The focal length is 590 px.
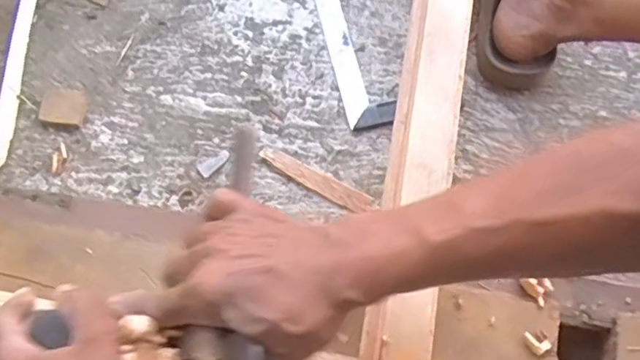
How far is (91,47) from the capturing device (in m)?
0.695

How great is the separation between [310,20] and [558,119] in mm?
308

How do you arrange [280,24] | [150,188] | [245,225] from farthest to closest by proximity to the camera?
[280,24], [150,188], [245,225]

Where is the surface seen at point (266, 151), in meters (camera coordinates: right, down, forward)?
(-0.058, -0.031, 0.639)

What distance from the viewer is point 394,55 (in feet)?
2.254

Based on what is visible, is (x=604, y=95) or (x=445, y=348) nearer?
(x=445, y=348)

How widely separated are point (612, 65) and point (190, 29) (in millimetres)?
499

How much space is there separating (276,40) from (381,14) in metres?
0.131

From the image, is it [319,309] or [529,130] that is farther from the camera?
[529,130]

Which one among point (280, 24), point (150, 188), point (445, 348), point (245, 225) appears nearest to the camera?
point (245, 225)

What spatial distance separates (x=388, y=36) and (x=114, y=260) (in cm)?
39.6

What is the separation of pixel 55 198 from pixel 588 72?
0.601m

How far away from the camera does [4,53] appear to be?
695mm

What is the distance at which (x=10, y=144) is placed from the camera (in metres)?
0.651

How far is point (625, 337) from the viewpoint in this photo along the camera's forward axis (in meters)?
0.525

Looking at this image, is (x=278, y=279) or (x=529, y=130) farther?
(x=529, y=130)

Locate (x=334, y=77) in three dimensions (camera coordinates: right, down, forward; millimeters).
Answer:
(17, -117, 675)

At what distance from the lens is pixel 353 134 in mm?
651

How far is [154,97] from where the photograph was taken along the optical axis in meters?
0.671

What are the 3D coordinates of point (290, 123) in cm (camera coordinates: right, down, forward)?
(-3.3, -6.3, 65.6)

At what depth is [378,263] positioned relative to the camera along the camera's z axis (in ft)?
1.071

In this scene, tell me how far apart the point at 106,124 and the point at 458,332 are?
1.437ft

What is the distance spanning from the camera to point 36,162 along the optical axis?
2.134 feet
